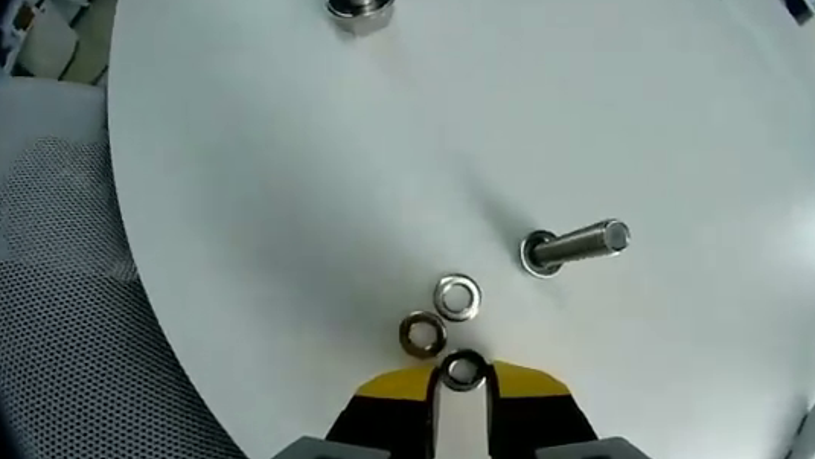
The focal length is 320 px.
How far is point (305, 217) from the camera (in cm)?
13.0
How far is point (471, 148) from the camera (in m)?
0.142
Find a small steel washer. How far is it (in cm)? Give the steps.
Position in the image: (451, 282)
Edge pixels: (433, 297), (480, 297)
Size in the image = 480 - 433 = 47 px
True size ≈ 1.9 cm
Depth = focal length × true size / size in the image = 320 × 1.9 / 47 = 12.9 cm
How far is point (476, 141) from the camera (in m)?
0.143
